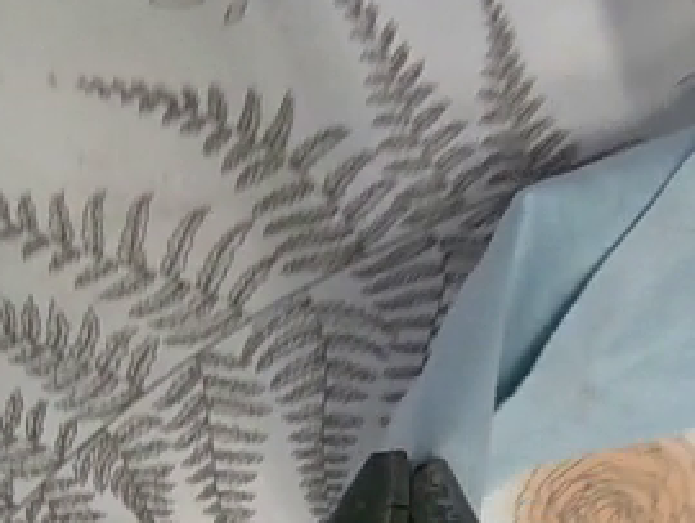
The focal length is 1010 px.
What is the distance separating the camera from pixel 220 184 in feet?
0.583

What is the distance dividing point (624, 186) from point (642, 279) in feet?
0.057

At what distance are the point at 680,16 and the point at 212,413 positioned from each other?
0.362ft

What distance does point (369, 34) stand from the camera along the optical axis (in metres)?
0.170

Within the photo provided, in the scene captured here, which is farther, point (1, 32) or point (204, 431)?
point (204, 431)

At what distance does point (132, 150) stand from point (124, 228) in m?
0.014

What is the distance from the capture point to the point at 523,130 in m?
0.176

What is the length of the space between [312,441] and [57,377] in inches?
1.92

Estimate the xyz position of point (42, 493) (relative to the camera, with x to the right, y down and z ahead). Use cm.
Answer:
(-5.9, 4.5, 19.6)

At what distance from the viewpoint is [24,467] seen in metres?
0.194

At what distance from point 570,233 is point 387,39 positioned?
0.045 meters

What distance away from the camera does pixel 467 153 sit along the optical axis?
177 millimetres

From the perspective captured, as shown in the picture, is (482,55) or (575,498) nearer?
(482,55)

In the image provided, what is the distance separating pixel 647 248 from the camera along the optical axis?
0.573ft

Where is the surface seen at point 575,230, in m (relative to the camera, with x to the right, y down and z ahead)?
(0.040, -0.005, 0.174)

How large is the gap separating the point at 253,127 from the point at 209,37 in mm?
16

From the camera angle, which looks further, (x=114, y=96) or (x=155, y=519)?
(x=155, y=519)

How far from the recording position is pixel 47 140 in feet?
0.574

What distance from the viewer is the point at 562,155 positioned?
17.7cm

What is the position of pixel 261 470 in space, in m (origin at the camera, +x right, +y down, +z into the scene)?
(-0.017, 0.041, 0.195)

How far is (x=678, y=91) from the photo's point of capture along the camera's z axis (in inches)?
6.85
